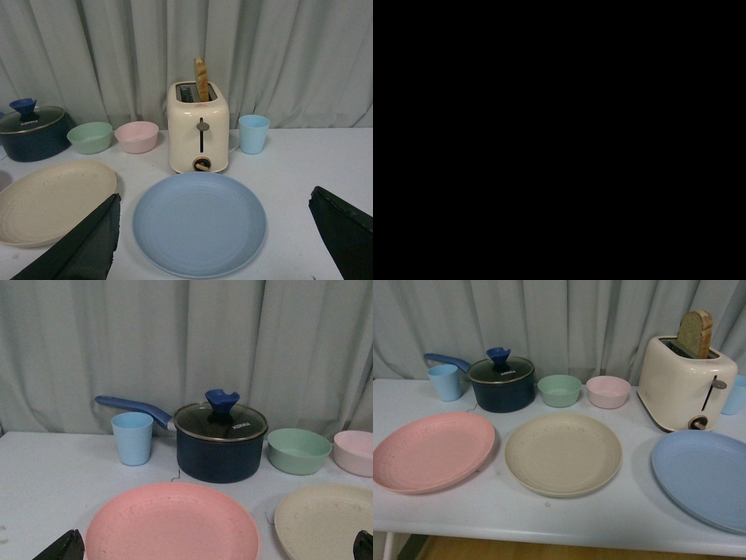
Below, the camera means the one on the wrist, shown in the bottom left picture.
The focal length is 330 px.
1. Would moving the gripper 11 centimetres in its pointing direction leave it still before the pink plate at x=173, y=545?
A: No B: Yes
B
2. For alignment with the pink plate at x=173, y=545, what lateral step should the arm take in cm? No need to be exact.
left: 2 centimetres
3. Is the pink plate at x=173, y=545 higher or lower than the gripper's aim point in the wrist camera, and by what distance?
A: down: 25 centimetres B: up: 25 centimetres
A
